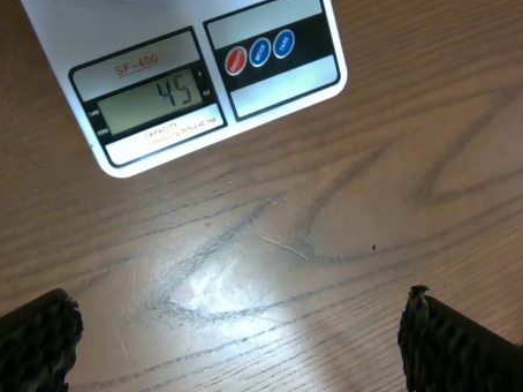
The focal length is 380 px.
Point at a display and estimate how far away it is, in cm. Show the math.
Position in the image: (167, 96)
Endpoints: (105, 118), (196, 85)
Span in pixels = √((196 - 105)² + (118 - 85)²) = 97 px
True span ≈ 5.0 cm
Depth = focal length × true span / span in pixels = 380 × 5.0 / 97 = 19.6 cm
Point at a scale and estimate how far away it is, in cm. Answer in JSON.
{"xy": [186, 67], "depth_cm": 19.7}
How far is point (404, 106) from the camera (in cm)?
24.7
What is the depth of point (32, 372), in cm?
8.3
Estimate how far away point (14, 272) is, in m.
0.213
